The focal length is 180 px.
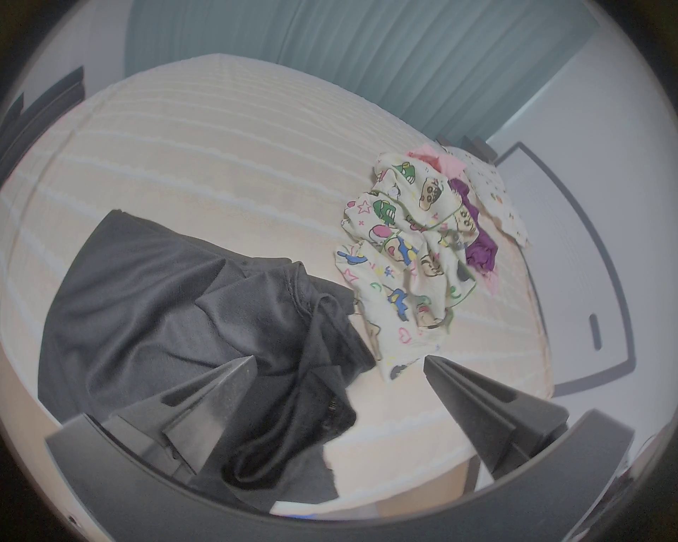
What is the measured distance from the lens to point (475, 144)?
1059 mm

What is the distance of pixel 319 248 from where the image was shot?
0.22 metres

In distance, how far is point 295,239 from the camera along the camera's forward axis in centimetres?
21.0

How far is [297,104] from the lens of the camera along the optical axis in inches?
15.26

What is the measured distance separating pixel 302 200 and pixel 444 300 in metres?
0.22

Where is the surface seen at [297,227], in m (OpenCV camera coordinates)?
(-0.049, -0.053, 0.218)

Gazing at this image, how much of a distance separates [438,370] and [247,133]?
400 millimetres

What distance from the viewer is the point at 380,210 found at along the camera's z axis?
0.827ft

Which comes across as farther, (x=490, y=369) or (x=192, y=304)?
(x=490, y=369)

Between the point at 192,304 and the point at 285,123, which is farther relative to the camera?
the point at 285,123

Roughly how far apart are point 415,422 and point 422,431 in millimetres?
20

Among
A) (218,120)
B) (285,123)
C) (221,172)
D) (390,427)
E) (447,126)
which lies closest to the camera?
(390,427)

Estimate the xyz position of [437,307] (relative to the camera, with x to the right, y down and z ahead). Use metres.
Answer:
(0.112, 0.041, 0.189)

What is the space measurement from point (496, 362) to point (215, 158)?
632 mm

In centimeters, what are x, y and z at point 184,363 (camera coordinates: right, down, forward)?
(-11.5, 7.0, 10.3)

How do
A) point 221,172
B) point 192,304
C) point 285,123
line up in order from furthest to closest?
point 285,123, point 221,172, point 192,304

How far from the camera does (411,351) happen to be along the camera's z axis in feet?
0.62

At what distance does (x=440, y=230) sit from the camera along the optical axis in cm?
21.5

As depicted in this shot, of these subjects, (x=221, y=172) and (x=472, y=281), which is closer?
(x=472, y=281)

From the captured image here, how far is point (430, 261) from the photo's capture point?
8.30 inches

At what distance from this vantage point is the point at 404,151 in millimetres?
529

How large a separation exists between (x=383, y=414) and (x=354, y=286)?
0.14m

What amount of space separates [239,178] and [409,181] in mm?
249
